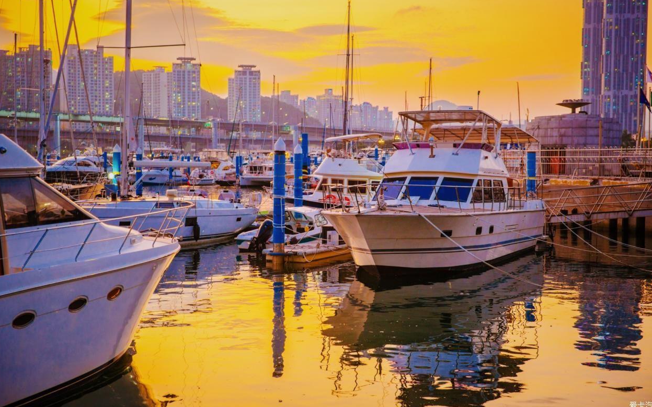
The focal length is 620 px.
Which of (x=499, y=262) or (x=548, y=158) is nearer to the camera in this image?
(x=499, y=262)

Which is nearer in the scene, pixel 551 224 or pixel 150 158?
pixel 551 224

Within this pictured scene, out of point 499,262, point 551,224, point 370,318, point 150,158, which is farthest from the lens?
point 150,158

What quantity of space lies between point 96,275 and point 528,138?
19.4 m

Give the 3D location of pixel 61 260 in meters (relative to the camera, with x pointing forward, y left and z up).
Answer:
(8.88, 3.78, -0.82)

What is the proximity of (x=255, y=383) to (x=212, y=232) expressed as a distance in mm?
16338

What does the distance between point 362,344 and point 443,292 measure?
4.96 meters

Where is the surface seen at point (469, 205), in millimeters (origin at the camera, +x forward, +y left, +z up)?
(18735, -4321, -47)

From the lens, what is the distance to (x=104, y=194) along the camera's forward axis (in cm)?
3055

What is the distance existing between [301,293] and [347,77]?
1197 inches

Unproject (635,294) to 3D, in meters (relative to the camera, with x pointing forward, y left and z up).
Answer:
(16.01, -7.92, -2.35)

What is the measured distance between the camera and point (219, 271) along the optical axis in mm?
19293

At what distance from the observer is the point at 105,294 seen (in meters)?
9.13

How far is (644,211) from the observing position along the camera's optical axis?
25.4m

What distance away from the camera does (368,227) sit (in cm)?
1673

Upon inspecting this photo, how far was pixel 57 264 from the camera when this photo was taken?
861cm

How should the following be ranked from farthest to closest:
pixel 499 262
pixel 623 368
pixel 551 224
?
1. pixel 551 224
2. pixel 499 262
3. pixel 623 368

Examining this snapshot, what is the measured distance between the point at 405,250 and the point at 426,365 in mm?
6775

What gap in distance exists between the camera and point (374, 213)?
16537 millimetres

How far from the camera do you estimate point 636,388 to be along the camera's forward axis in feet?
31.2

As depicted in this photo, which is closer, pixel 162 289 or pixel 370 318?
pixel 370 318

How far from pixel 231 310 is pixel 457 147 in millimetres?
9539

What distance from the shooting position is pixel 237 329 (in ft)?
41.1
